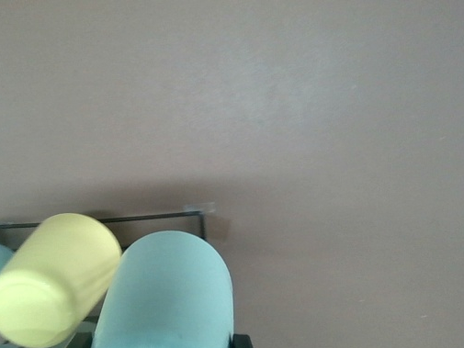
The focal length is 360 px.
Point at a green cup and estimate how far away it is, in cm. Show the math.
Pixel: (158, 313)
Edges: (93, 334), (232, 336)
Size in pixels = √((232 − 93)² + (336 − 334)²) = 139 px
Actual size ≈ 5.8 cm
Depth = focal length × actual size / size in pixels = 360 × 5.8 / 139 = 15.0 cm
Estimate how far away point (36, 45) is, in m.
0.332
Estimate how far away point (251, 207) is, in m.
0.357
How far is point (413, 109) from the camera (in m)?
0.327
